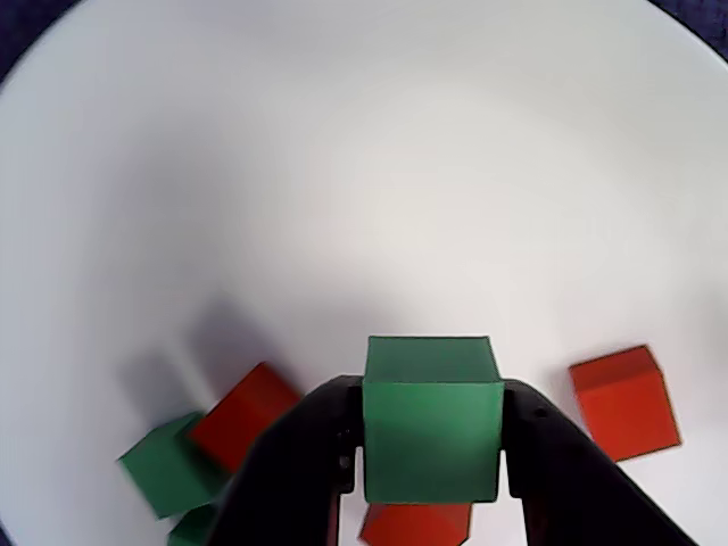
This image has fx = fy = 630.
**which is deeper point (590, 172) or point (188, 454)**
point (188, 454)

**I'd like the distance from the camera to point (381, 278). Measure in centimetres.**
roughly 15.9 centimetres

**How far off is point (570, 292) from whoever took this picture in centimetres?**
roughly 15.3 centimetres

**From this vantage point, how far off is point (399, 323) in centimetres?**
roughly 16.2 centimetres

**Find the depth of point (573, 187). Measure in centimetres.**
roughly 14.6 centimetres

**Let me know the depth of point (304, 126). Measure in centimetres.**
roughly 15.0 centimetres

